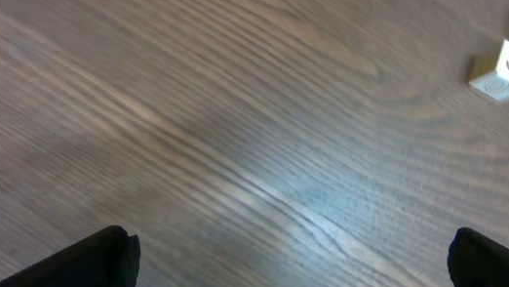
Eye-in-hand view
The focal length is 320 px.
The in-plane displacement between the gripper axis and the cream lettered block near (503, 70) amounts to 6.5 inches right and 0.4 inches up.
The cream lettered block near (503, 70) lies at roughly 9.2 inches from the camera.
